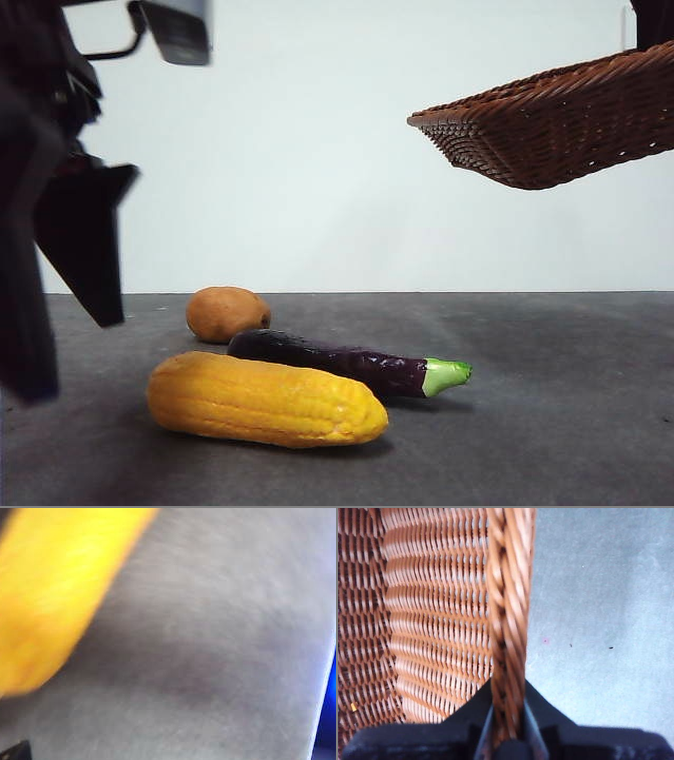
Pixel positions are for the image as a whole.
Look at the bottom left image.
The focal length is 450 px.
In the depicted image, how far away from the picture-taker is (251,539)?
0.611ft

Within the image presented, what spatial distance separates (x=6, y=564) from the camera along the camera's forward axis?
164mm

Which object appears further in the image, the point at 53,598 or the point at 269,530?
the point at 269,530

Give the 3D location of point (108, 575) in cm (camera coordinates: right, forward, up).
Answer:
(-2.3, 17.8, 2.2)

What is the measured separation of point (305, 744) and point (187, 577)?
3.33 inches

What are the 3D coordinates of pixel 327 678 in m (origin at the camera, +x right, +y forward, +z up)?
(0.065, 0.183, -0.018)

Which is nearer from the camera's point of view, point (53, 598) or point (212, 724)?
point (53, 598)

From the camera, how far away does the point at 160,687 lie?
0.191 meters

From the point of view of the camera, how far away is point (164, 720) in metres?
0.191

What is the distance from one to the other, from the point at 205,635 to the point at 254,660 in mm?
22

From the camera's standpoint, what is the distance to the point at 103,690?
194 mm

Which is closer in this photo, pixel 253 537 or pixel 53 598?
pixel 53 598

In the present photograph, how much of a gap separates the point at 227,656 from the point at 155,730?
0.044 m

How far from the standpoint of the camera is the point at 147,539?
0.627ft

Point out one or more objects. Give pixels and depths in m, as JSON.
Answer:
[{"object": "corn cob", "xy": [58, 562], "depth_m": 0.164}]

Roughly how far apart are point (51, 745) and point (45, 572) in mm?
78

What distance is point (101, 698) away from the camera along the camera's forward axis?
0.194m

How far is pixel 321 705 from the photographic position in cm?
18.4
